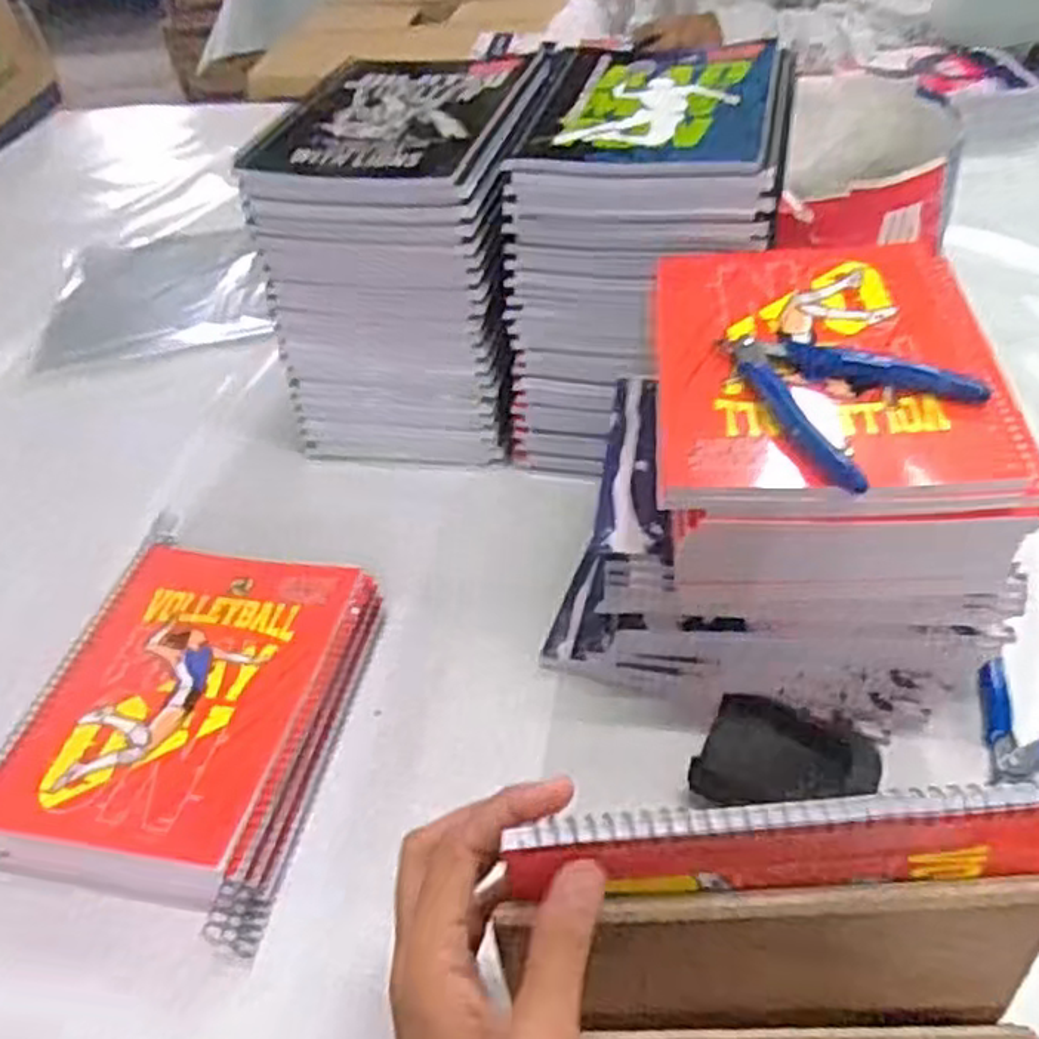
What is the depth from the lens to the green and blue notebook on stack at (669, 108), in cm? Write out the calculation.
Edge pixels: (511, 157), (773, 151)
Actual size across the view ≈ 16.9 cm
Apparent size = √((773 - 511)² + (157 - 151)²) = 262 px
Focal length ≈ 940 px
Depth = focal length · actual size / apparent size = 940 · 16.9 / 262 = 60.6 cm
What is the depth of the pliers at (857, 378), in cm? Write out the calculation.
Edge pixels: (723, 341), (987, 402)
Actual size across the view ≈ 12.7 cm
Apparent size = √((987 - 723)² + (402 - 341)²) = 271 px
Depth = focal length · actual size / apparent size = 940 · 12.7 / 271 = 44.1 cm
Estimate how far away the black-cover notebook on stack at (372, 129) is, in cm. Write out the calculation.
Edge pixels: (233, 171), (550, 59)
Actual size across the view ≈ 22.7 cm
Apparent size = √((550 - 233)² + (171 - 59)²) = 336 px
Depth = focal length · actual size / apparent size = 940 · 22.7 / 336 = 63.5 cm
